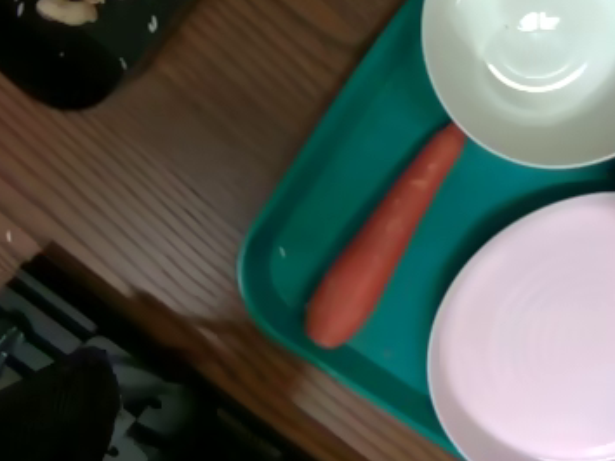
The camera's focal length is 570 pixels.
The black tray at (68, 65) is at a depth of 28.0 cm.
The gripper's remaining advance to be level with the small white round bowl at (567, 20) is 21.0 cm.
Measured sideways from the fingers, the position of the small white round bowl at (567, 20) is 8.8 cm right.
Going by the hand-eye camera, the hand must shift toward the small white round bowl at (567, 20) up.
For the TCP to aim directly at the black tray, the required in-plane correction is 15.8 cm left and 0.1 cm up.
